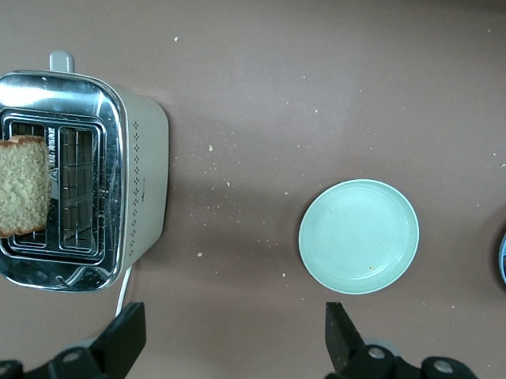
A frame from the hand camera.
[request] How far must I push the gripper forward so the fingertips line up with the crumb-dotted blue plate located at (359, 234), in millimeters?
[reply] about 358 millimeters
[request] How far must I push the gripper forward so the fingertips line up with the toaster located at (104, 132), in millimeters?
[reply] about 170 millimeters
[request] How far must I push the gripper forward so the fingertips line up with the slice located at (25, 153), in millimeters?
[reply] about 166 millimeters
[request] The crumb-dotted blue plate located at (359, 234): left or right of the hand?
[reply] right
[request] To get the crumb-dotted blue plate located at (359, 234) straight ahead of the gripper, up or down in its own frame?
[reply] down
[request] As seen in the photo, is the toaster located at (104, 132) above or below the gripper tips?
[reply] above
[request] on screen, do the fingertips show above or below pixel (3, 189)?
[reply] below
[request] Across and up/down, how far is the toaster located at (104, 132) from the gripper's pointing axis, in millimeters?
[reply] left: 150 millimeters; up: 112 millimeters
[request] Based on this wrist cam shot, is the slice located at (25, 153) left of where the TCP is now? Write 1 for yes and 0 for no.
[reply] 1
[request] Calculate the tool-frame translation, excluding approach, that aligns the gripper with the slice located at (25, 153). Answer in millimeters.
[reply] left: 234 millimeters; up: 90 millimeters
